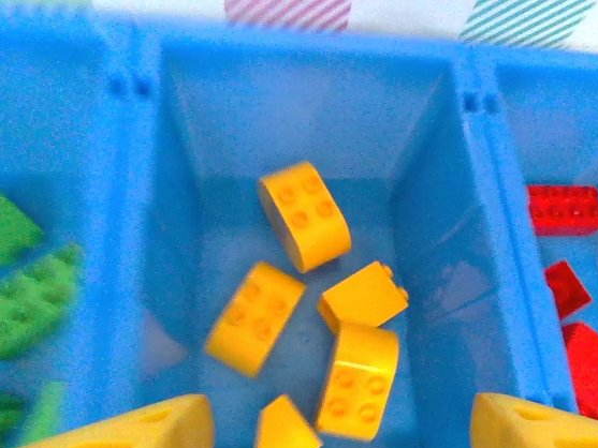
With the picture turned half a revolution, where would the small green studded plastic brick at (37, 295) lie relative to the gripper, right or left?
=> right
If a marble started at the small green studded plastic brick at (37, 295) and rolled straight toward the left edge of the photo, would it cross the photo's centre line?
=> no
